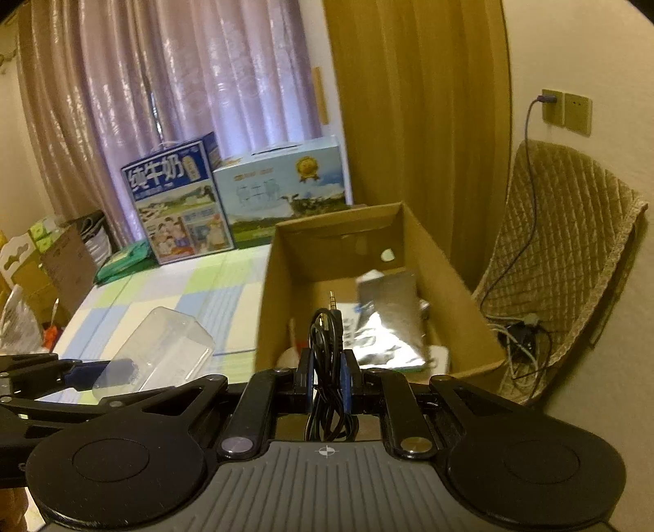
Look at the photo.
[request] How far back from the lens is the quilted chair at [564, 254] (centimetres)? Roughly is fine. Return JSON.
[reply] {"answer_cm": 54}
[request] Of the silver foil pouch at [388, 323] and pixel [405, 136], which one is farther from the camera? Return JSON.
[reply] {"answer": "pixel [405, 136]"}
[request] Along the camera's depth axis, how much farther is pixel [384, 289] than the cardboard box at [454, 303] (centimetres)? Roughly is fine. Return JSON.
[reply] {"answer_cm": 8}
[request] Is pixel [332, 391] nearer to the camera than pixel [215, 219], or the other way round? Return JSON.
[reply] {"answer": "pixel [332, 391]"}
[request] need distance the quilted chair at [564, 254] to the silver foil pouch at [388, 323]
Give it in centimetres. Roughly is fine. Return JSON.
[reply] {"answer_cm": 51}
[request] Give me the range from the camera to pixel [93, 434]. Give it in centimetres. Roughly is fine. Return JSON.
[reply] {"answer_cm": 5}
[request] Is pixel [533, 308] nearer the camera than pixel [582, 221], or is it the reverse? Return JSON.
[reply] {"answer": "pixel [582, 221]"}
